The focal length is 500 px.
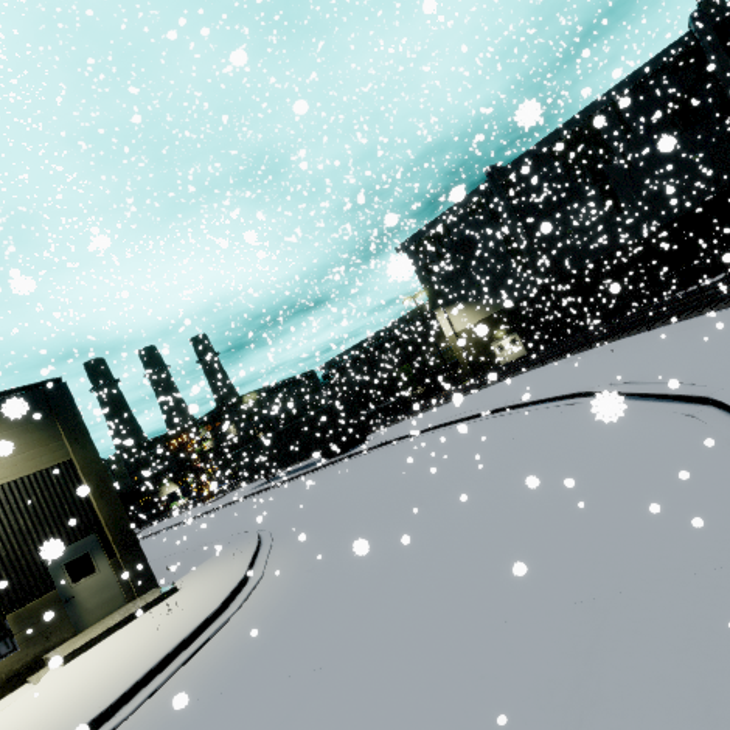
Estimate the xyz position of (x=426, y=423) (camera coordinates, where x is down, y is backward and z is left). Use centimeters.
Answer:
(340, -2885, -374)

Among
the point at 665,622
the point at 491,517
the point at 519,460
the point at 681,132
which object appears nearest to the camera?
the point at 665,622

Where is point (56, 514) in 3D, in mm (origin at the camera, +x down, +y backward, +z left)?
(4636, -16297, 9423)

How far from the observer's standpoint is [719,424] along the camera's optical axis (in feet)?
25.9

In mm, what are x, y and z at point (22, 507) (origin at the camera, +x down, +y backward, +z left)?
(4248, -15839, 10126)

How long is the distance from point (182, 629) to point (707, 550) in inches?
416

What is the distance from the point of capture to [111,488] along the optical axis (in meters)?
17.3

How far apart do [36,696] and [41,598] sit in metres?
5.26

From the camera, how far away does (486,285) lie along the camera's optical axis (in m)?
46.8

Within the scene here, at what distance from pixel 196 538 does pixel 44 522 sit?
15.8 metres

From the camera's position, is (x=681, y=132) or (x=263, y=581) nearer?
(x=263, y=581)

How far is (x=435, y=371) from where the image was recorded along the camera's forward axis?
2046 inches

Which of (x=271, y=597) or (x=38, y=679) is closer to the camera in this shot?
(x=271, y=597)

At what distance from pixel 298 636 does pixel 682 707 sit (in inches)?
249

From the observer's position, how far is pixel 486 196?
4400 cm

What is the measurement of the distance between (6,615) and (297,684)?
12.2 m

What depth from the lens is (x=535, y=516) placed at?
828 cm

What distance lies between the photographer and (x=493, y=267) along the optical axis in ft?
151

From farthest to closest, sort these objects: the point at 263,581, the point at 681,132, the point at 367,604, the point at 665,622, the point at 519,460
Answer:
the point at 681,132 → the point at 263,581 → the point at 519,460 → the point at 367,604 → the point at 665,622

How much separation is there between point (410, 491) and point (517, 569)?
985cm

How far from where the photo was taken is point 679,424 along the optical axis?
9.06 m

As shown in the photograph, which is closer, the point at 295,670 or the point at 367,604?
the point at 295,670

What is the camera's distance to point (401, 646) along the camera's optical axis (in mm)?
6371
